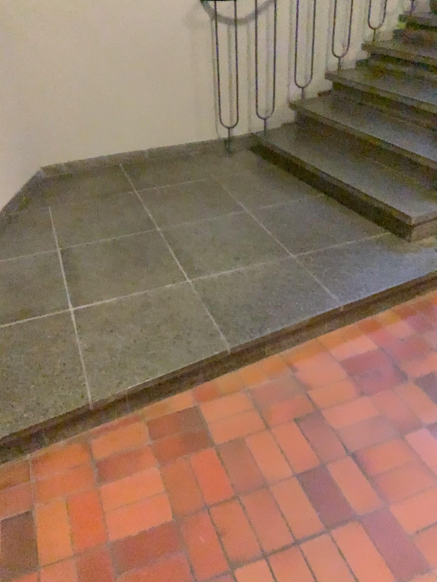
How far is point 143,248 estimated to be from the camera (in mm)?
2592

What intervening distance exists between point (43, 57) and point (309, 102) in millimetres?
1838

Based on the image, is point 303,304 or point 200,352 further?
point 303,304

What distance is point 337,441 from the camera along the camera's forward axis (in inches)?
66.6

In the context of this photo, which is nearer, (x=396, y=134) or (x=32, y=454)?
(x=32, y=454)

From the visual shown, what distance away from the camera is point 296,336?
207cm

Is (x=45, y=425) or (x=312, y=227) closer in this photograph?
(x=45, y=425)

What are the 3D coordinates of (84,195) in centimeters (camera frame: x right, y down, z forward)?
(-88, -59, 321)

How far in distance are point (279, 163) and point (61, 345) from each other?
2.11 m

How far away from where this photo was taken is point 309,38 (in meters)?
3.68

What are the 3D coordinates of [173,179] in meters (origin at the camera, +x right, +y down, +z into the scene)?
(-0.31, -0.73, 3.36)

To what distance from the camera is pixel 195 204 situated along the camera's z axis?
301 cm

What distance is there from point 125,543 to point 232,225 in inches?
69.2

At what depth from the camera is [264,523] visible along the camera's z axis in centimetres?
146

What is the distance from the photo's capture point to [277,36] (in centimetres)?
358

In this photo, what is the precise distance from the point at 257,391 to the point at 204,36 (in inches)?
104

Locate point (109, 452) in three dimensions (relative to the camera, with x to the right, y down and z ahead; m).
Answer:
(-0.38, 0.59, 1.70)

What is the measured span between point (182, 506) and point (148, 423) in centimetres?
37

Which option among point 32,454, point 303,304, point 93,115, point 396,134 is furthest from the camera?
point 93,115

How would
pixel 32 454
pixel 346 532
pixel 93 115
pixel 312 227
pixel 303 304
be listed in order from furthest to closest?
pixel 93 115, pixel 312 227, pixel 303 304, pixel 32 454, pixel 346 532

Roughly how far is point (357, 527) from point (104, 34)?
315cm

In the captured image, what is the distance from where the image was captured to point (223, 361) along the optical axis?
1941 millimetres

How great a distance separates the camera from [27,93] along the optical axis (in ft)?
10.3
